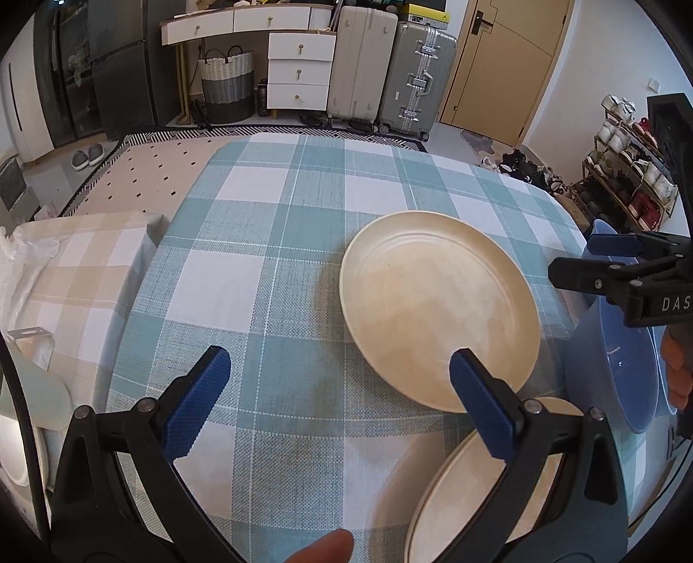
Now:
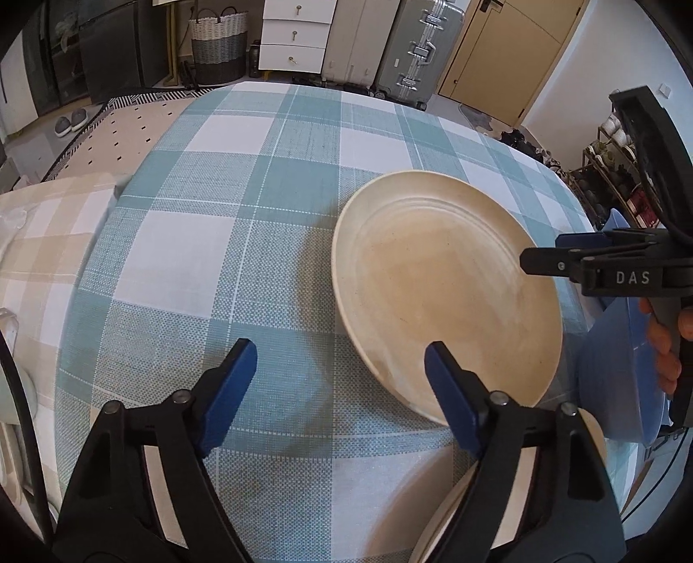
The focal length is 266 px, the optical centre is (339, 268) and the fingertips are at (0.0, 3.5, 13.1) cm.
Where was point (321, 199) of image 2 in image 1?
[331, 239]
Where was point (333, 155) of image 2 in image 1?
[340, 201]
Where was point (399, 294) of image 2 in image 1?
[397, 312]
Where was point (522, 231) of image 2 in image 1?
[504, 254]
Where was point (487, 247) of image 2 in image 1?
[474, 271]
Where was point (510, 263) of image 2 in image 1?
[495, 283]
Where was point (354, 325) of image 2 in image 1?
[359, 335]
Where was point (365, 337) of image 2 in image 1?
[368, 344]
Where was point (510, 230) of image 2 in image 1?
[494, 255]
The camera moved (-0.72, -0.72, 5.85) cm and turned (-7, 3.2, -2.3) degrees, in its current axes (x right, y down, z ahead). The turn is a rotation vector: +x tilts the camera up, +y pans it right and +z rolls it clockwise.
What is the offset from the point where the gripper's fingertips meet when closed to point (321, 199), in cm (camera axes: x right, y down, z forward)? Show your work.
Match in image 1: (331, 239)
Lens distortion: small
With the camera's turn undone = (331, 239) rotated by (7, -3.2, 2.3) degrees = (318, 205)
Disparity in y = 205 - 199 = 6 px, too small to triangulate
Estimated depth ≈ 23.1 cm
Right of the camera ≈ -1.6 cm
Down from the camera ≈ -6.2 cm
Offset = (right, down, depth) - fingertips = (-1.6, -6.2, 23.1) - (0.0, 3.5, 13.1) = (-1.6, -9.7, 10.0) cm
Between the fingers? no
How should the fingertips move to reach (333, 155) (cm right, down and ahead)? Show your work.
Match in image 1: (340, 201)
Lens distortion: too large to triangulate
Estimated depth ≈ 26.8 cm
Right of the camera ≈ -0.6 cm
Down from the camera ≈ -12.2 cm
Offset = (right, down, depth) - fingertips = (-0.6, -12.2, 26.8) - (0.0, 3.5, 13.1) = (-0.6, -15.7, 13.7) cm
Between the fingers? no
